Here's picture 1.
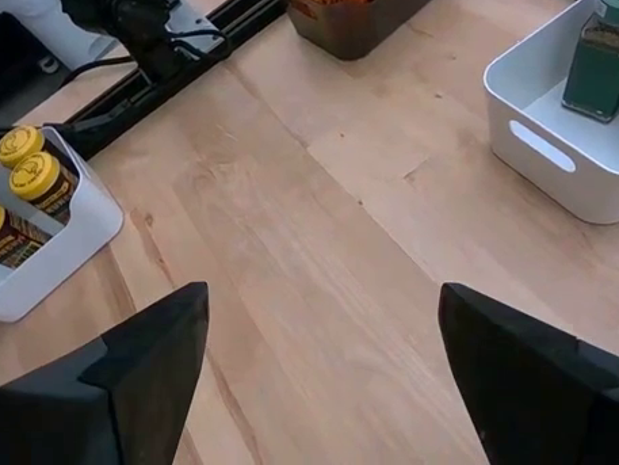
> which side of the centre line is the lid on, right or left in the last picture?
left
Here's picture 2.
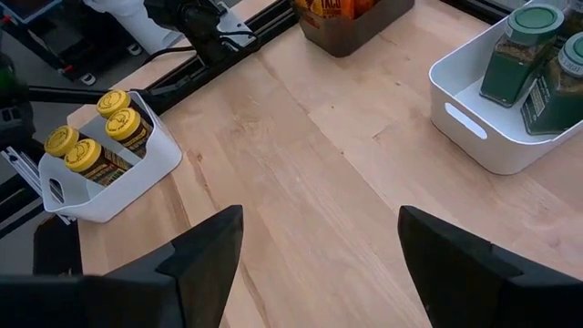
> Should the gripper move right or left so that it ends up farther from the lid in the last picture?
left
